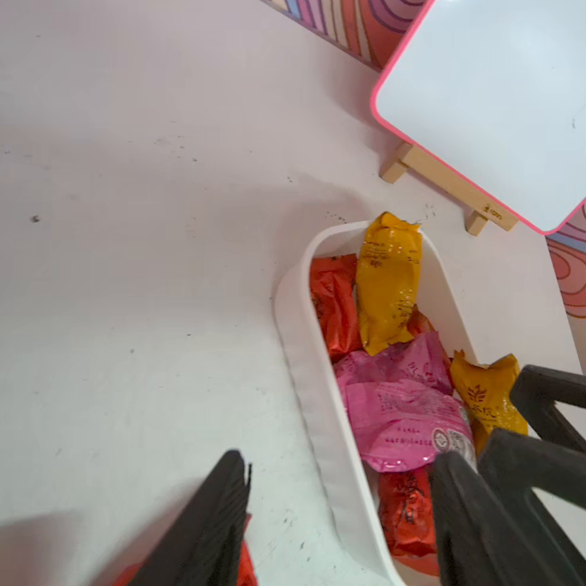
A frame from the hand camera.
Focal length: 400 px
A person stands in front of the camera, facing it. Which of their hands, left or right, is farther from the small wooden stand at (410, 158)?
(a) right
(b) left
a
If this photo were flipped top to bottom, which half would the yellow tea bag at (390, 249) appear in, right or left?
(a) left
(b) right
b
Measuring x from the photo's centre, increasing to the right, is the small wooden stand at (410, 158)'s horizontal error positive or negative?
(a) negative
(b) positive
b
